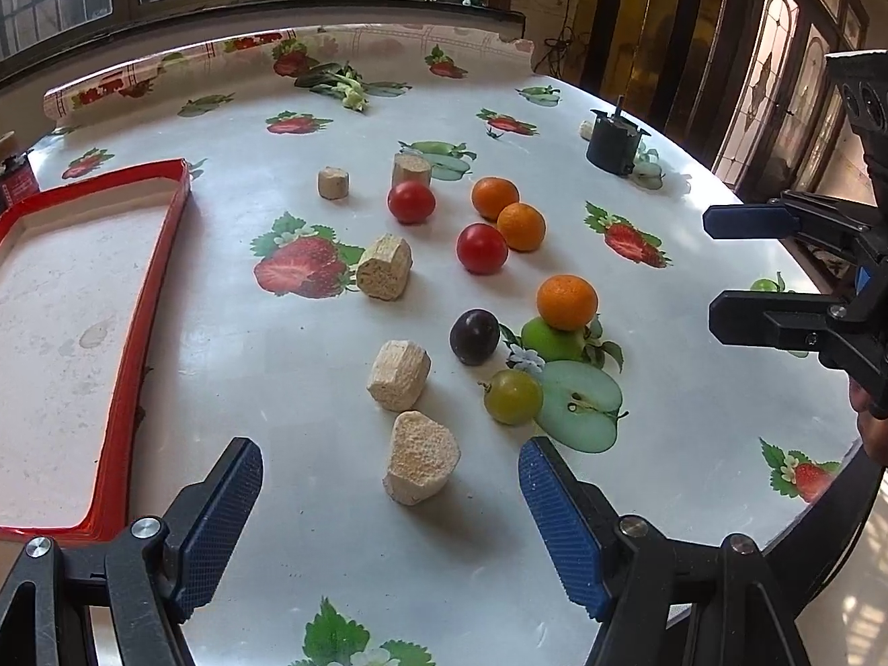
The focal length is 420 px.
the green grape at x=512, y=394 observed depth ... 0.176 meters
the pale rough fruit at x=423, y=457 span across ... 0.025 meters
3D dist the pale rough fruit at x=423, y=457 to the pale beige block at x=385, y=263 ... 0.115 meters
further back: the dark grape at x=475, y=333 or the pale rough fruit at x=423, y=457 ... The dark grape
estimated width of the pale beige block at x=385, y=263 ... 0.028 meters
